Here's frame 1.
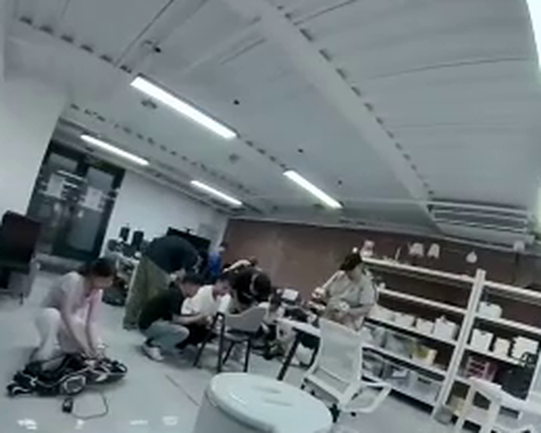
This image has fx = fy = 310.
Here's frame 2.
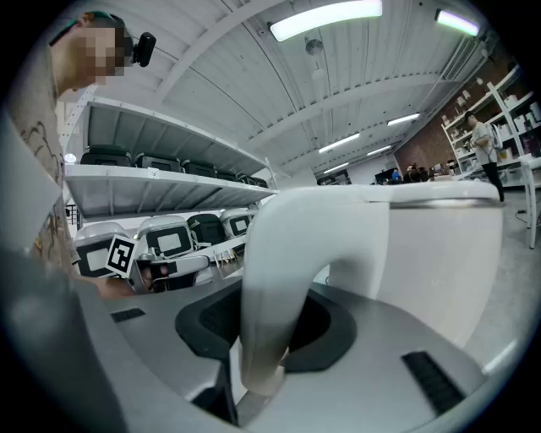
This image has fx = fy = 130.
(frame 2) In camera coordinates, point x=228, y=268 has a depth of 3.5 m.
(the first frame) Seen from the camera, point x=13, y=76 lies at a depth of 3.5 m.
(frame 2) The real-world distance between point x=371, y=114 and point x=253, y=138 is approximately 3.2 m.
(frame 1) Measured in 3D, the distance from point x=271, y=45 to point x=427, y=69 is 1.3 m.
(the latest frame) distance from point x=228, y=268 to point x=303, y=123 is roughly 4.3 m
